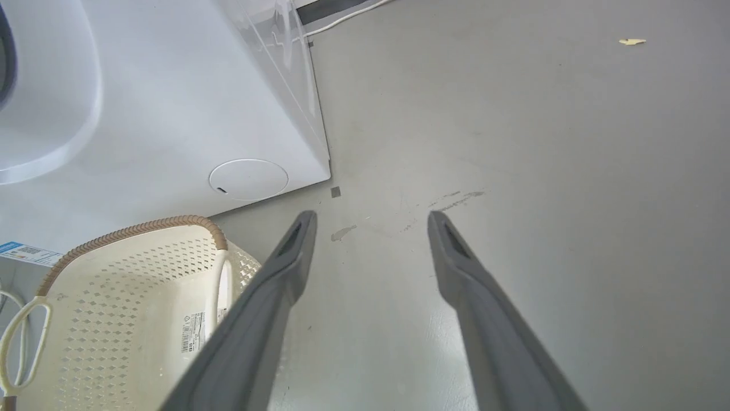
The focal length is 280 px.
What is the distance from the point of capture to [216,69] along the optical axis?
0.265 m

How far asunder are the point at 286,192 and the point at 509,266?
0.383 metres

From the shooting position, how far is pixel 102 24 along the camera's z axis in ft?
0.692

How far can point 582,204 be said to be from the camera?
0.386 m

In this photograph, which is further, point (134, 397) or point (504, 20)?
point (504, 20)

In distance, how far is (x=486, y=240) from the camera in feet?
1.306

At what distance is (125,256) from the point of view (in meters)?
0.393

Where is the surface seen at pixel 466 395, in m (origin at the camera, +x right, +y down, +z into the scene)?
(0.123, 0.229, 0.320)

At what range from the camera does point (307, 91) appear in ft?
1.659

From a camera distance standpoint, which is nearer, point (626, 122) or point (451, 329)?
point (451, 329)

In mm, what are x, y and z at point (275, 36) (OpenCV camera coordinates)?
(-118, -225, 377)

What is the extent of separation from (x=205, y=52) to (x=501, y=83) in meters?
0.487

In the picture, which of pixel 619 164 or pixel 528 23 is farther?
pixel 528 23

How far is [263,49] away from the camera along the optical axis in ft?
0.982

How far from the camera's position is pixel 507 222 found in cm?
40.2

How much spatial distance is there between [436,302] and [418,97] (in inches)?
14.94

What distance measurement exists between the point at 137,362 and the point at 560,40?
93.5 cm

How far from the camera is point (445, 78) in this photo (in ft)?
1.801

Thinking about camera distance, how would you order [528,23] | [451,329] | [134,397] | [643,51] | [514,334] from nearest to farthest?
[514,334] < [451,329] < [134,397] < [643,51] < [528,23]

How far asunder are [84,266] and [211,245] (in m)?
0.181

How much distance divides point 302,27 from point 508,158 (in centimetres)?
63.0

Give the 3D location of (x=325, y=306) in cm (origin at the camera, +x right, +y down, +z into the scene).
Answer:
(-5.4, 15.5, 40.9)

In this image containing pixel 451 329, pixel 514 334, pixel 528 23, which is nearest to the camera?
pixel 514 334
